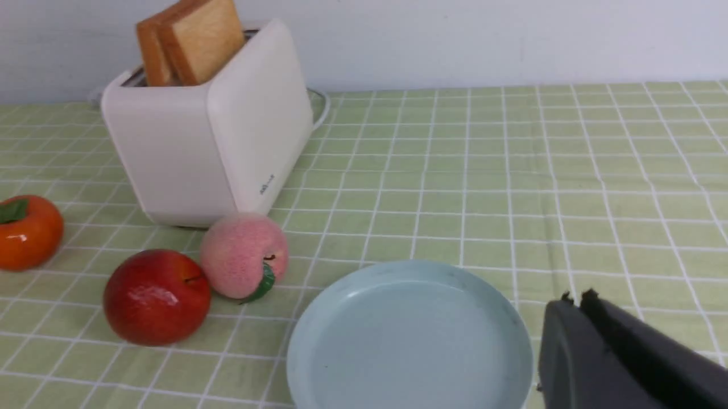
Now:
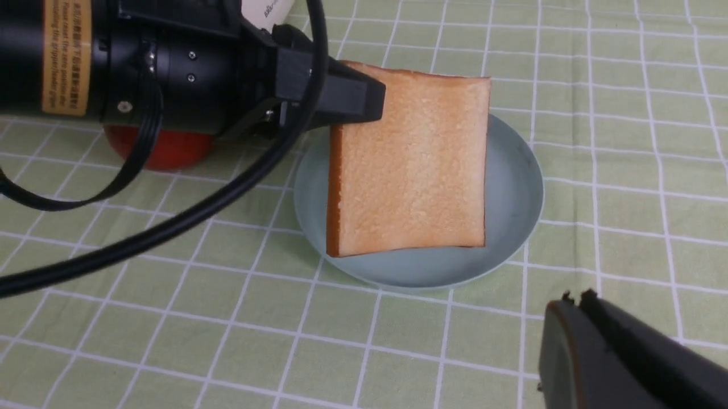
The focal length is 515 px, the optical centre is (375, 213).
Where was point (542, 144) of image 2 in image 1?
[524, 301]
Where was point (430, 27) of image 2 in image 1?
[411, 194]
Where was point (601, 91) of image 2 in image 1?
[573, 248]
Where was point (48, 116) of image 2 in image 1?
moved
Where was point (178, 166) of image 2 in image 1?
[173, 341]
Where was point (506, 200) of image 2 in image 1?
[495, 360]
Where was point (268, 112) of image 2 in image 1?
moved
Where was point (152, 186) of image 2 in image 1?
[147, 361]
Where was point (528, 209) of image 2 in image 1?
[517, 370]
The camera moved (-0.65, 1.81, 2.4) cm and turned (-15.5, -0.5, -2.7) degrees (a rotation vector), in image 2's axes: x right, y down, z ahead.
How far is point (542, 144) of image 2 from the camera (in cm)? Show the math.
Match in image 1: (524, 301)
Lens distortion: small
Corrected for the turn = (524, 301) rotated by (15.5, 0.5, 2.7) degrees = (526, 168)
Disparity in y = 168 - 144 = 24 px
Pixels from centre = 168 - 213 = -45 px
Depth = (focal length · move down - pixels from centre · move ahead) / disparity = (515 · 1.81 - (-45) · 2.4) / 24 = (932.15 - (-108)) / 24 = 1040.15 / 24 = 43.3 cm
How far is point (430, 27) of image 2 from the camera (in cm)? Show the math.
Match in image 1: (411, 194)
Lens distortion: small
Corrected for the turn = (411, 194) rotated by (15.5, 0.5, 2.7) degrees = (422, 51)
Disparity in y = 51 - 27 = 24 px
Pixels from centre = 51 - 213 = -162 px
Depth = (focal length · move down - pixels from centre · move ahead) / disparity = (515 · 1.81 - (-162) · 2.4) / 24 = (932.15 - (-388.8)) / 24 = 1320.95 / 24 = 55.0 cm
